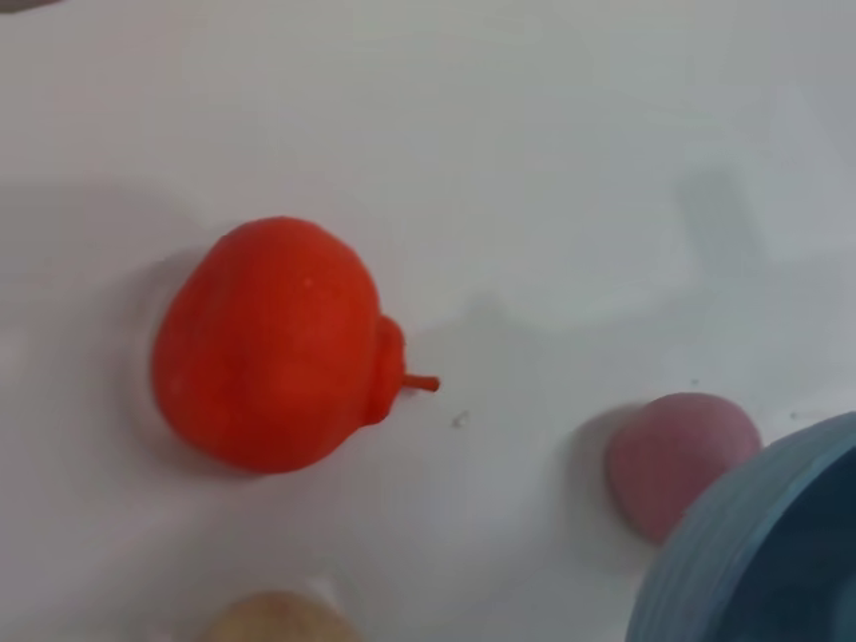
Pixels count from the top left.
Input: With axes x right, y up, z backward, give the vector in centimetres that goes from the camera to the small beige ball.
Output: (-4.6, -8.7, -24.5)
